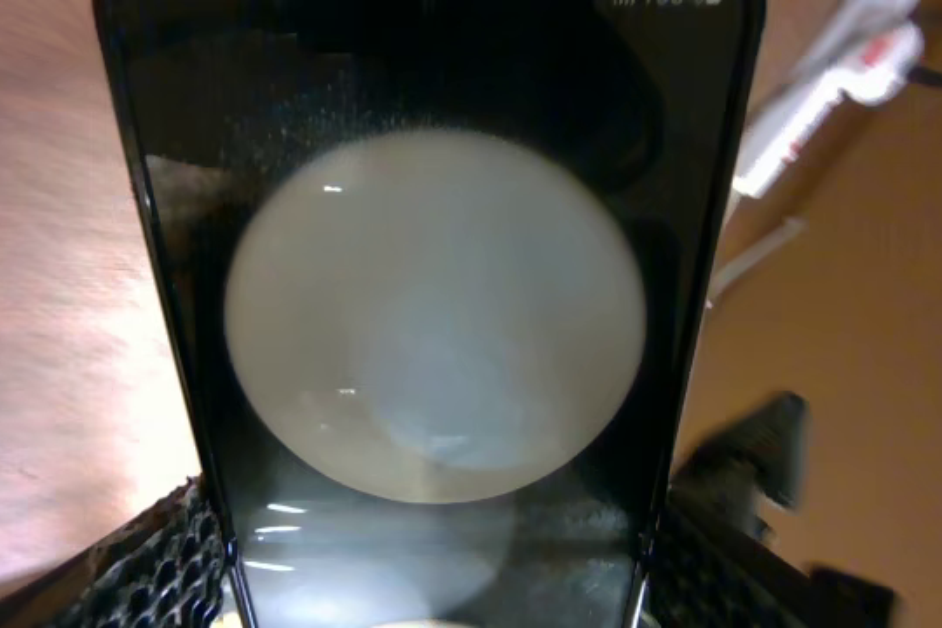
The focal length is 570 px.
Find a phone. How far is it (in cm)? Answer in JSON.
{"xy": [259, 81], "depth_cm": 6.6}
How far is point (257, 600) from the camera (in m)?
0.10
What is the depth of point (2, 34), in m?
0.12
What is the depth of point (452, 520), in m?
0.09
